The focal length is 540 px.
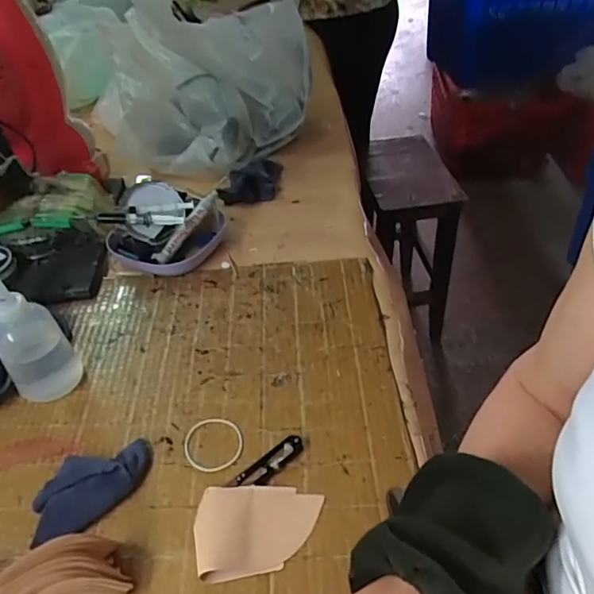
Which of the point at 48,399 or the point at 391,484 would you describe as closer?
the point at 391,484

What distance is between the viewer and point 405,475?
48.1 cm

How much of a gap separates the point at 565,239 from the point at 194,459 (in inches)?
72.14

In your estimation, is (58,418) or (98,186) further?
(98,186)

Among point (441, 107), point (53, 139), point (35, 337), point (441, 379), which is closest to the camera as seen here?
point (35, 337)

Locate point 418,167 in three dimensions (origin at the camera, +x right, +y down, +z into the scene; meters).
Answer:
(0.323, -0.342, 1.427)

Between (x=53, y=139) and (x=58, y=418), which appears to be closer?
(x=58, y=418)

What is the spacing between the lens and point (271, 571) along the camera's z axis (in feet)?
1.41

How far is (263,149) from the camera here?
2.910 feet

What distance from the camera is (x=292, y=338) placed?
60.4 centimetres

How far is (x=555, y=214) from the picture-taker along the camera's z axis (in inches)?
77.88

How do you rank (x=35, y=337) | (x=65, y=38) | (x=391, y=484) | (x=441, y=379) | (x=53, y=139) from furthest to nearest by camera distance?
(x=441, y=379)
(x=65, y=38)
(x=53, y=139)
(x=35, y=337)
(x=391, y=484)

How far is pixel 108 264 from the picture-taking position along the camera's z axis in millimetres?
718

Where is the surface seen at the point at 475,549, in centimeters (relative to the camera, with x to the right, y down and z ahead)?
(10.1, 14.3, 30.6)

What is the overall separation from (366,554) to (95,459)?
10.94 inches

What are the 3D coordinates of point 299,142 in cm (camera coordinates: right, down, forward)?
(0.5, -27.2, 94.7)

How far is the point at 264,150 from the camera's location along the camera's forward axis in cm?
89.1

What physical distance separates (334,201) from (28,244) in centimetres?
42.0

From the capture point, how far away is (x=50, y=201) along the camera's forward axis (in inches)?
28.30

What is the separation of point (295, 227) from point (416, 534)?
50.9 centimetres

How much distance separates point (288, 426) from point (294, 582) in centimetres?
14.2

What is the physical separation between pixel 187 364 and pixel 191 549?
19.8 centimetres

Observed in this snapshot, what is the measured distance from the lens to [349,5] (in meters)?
1.21
